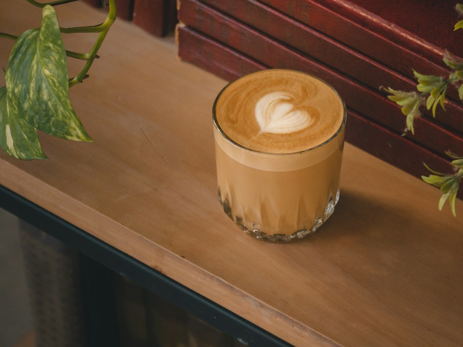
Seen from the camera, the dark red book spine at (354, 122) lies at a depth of 36.3 inches.
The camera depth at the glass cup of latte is 32.0 inches.
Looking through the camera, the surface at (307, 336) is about 31.9 inches away.
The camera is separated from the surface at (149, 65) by 38.7 inches.
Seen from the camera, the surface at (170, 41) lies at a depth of 39.6 inches.
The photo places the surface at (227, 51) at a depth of 37.6 inches.
